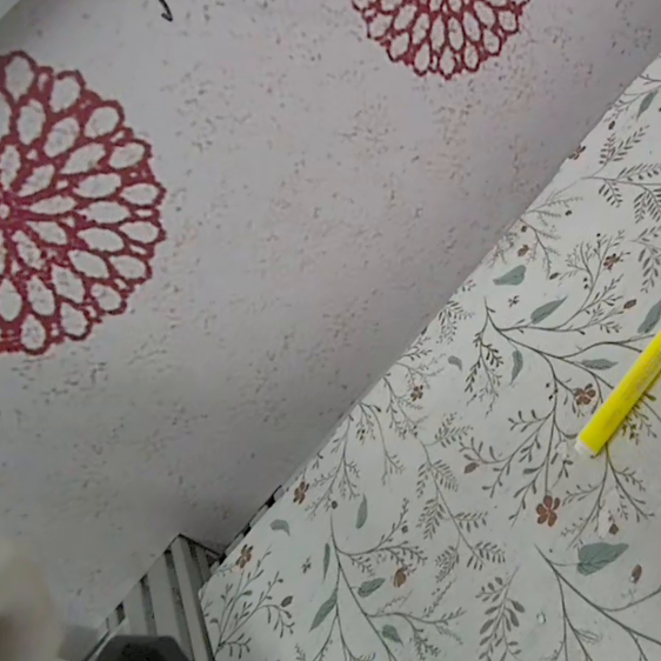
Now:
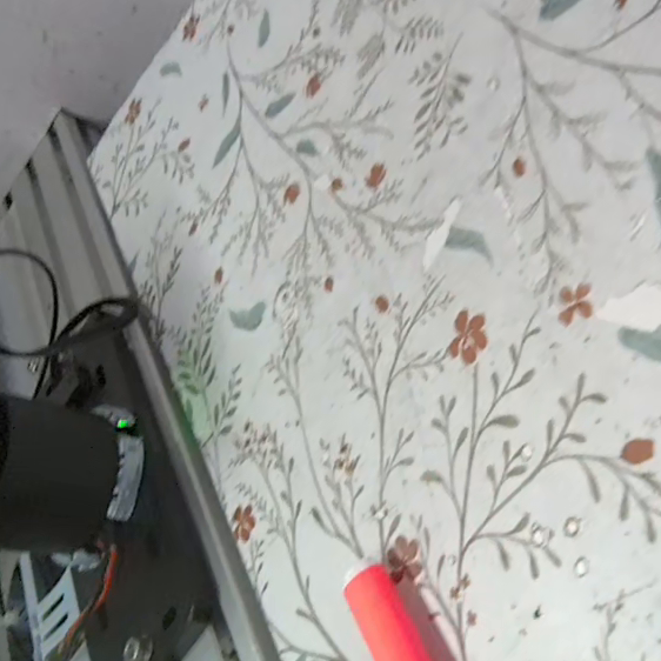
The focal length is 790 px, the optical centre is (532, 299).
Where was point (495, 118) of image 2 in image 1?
[542, 649]
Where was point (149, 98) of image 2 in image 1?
[260, 547]
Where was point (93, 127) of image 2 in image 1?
[203, 551]
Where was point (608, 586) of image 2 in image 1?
out of view
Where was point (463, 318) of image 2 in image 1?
out of view
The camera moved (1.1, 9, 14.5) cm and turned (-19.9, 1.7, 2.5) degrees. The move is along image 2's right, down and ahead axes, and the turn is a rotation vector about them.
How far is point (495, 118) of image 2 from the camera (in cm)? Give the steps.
Same point in image 1: (542, 649)
Lens distortion: small, but non-square pixels can throw off triangulation
Depth by eye ≈ 31.9 cm
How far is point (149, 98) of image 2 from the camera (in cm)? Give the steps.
Same point in image 1: (260, 547)
Lens distortion: small, but non-square pixels can throw off triangulation
Depth by eye ≈ 50.0 cm
